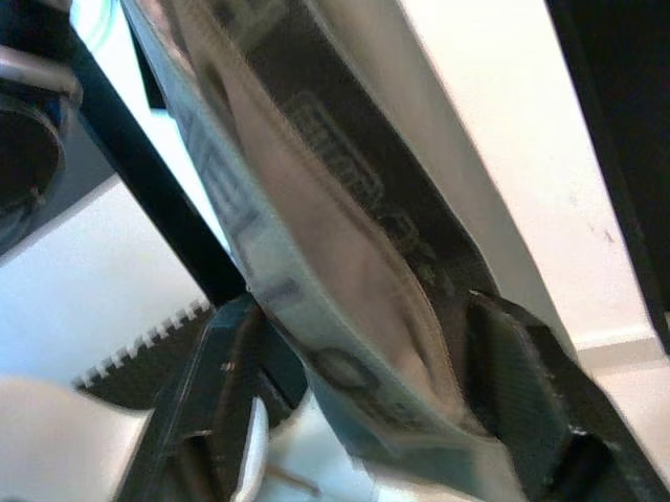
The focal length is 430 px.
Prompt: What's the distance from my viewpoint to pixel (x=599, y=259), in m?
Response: 0.86

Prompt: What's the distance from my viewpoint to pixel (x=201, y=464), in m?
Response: 0.07

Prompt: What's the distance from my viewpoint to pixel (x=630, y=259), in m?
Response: 0.85

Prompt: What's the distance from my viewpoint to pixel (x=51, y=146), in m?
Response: 0.26

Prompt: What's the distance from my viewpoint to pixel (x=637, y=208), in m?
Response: 0.84

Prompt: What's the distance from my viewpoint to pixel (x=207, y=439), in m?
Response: 0.07

